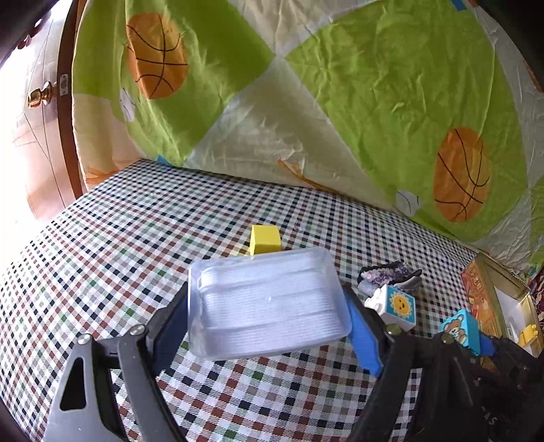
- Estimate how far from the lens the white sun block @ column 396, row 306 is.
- 14 centimeters
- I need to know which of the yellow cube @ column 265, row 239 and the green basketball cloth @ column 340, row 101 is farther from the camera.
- The green basketball cloth
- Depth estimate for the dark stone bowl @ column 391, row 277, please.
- 17 centimeters
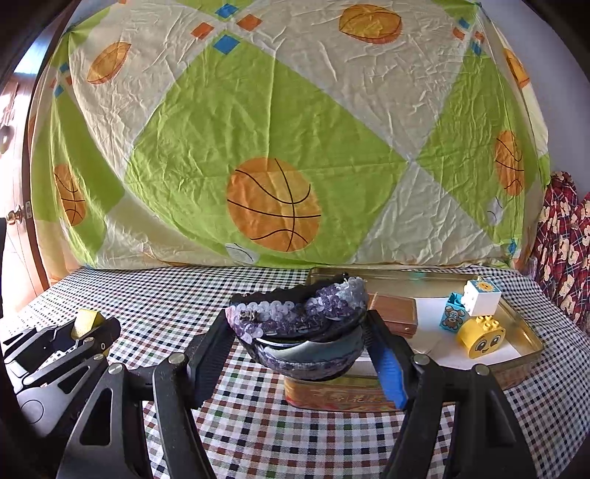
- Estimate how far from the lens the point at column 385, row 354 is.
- 8 centimeters
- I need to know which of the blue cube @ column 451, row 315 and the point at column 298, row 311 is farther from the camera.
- The blue cube @ column 451, row 315
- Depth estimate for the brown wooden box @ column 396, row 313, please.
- 18 centimeters
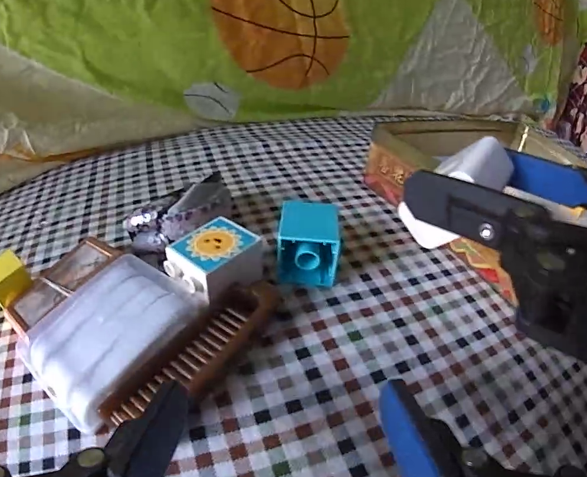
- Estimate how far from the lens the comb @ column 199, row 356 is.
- 14 centimeters
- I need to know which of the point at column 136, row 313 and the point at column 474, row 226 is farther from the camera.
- The point at column 136, row 313
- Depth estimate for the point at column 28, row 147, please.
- 27 centimeters
